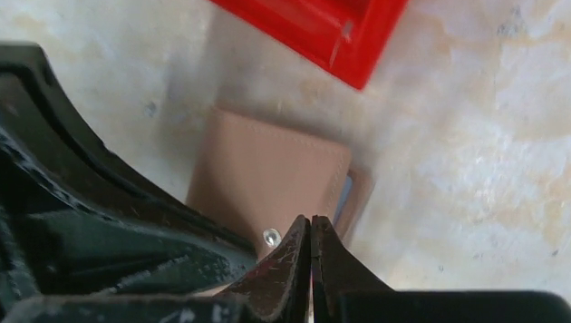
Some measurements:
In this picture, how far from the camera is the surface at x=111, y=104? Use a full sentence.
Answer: The range from the camera to the surface at x=111, y=104 is 21.3cm.
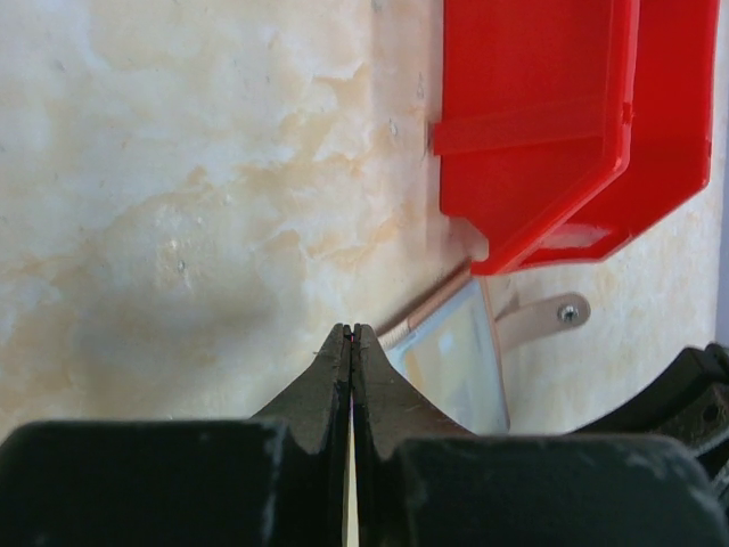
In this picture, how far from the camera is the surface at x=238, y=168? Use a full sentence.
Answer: The range from the camera to the surface at x=238, y=168 is 14.9cm.
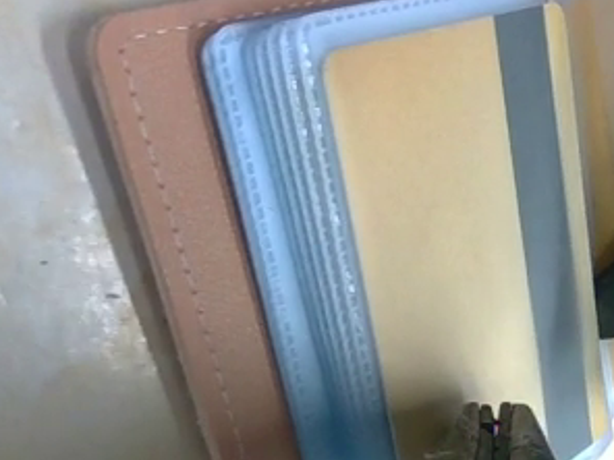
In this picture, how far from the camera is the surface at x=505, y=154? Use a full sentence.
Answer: The range from the camera to the surface at x=505, y=154 is 15.0cm.
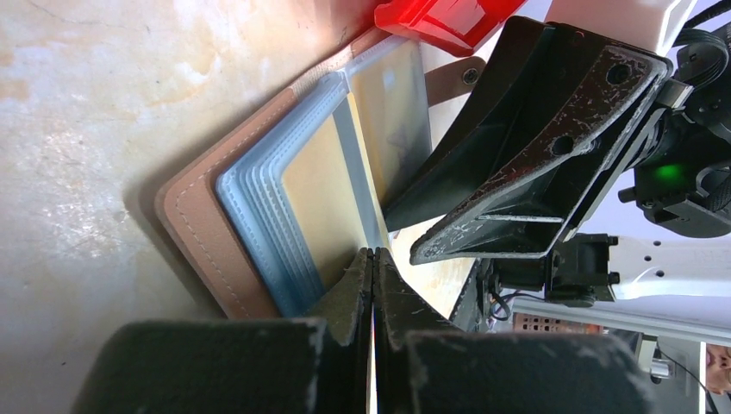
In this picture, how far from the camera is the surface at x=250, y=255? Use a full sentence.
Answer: The range from the camera to the surface at x=250, y=255 is 10.2cm.
